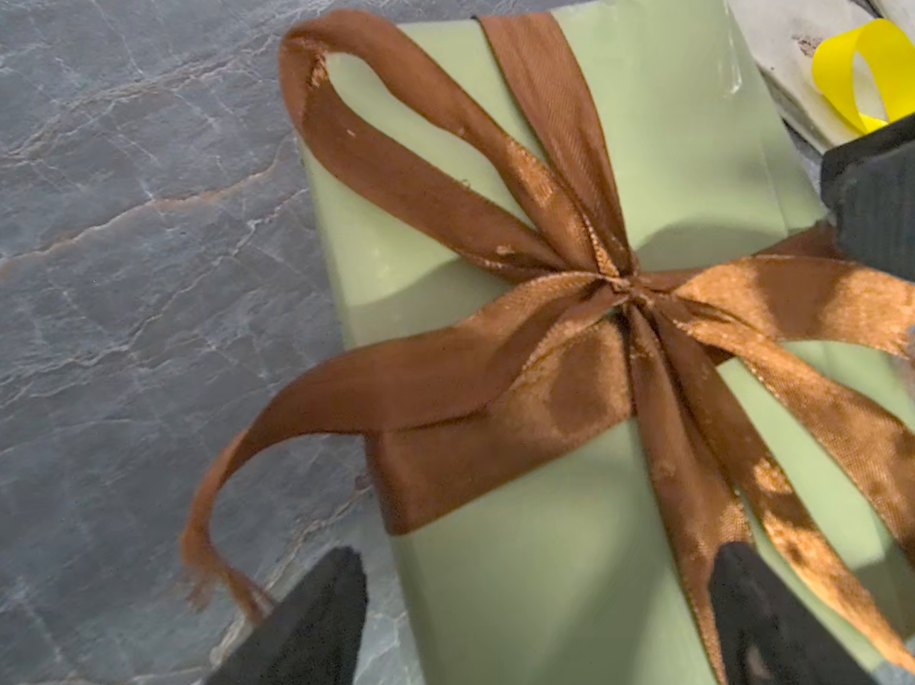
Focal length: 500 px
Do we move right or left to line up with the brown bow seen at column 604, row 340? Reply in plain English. To center on the brown bow seen at column 604, row 340, the arm must translate right.
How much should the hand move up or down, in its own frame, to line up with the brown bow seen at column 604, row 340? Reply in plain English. The up/down offset of the brown bow seen at column 604, row 340 from the tool axis, in gripper coordinates, is 2.8cm up.
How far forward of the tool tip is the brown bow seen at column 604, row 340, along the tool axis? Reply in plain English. Moving straight along its axis, the tool tip reaches the level of the brown bow seen at column 604, row 340 after 3.3cm.
